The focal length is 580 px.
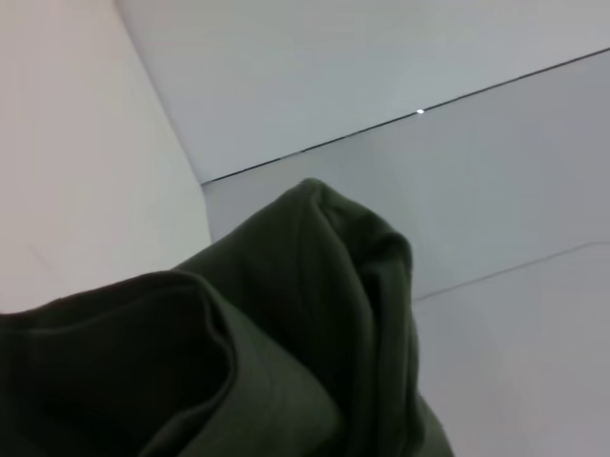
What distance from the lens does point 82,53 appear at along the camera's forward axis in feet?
2.01

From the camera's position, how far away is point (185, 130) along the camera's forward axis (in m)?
1.02

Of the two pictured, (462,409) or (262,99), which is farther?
(262,99)

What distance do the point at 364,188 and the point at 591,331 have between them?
418 millimetres

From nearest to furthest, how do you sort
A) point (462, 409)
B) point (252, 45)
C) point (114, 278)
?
point (114, 278) < point (462, 409) < point (252, 45)

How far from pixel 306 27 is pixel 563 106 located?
47.3 centimetres

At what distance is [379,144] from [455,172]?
0.15 meters

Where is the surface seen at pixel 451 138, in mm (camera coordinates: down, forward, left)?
(-169, 1043, -273)

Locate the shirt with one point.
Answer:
(287, 362)

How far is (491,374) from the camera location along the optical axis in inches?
30.85

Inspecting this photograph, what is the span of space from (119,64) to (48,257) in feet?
1.52

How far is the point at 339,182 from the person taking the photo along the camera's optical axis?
1.04 meters

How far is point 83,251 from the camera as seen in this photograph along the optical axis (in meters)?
0.44

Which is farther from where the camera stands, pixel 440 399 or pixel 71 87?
pixel 440 399

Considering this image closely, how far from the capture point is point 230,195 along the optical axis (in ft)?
3.55

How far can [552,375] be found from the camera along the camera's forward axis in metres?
0.77

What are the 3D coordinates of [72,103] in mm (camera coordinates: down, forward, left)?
(-117, 528, 203)

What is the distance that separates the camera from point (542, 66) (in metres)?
1.09
